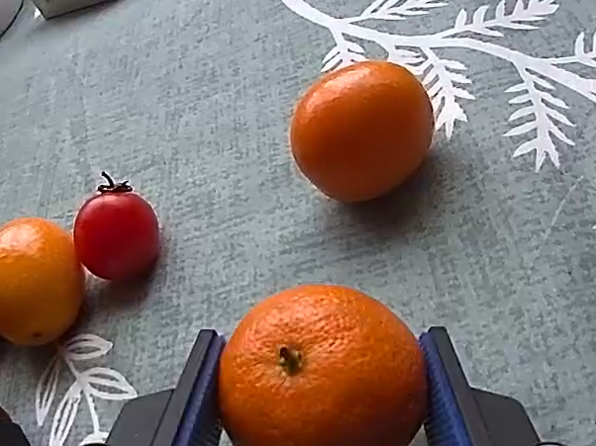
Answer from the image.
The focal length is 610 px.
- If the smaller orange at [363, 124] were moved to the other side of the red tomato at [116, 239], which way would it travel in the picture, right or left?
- Left
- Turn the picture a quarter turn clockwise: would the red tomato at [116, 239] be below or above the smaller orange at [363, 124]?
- Above
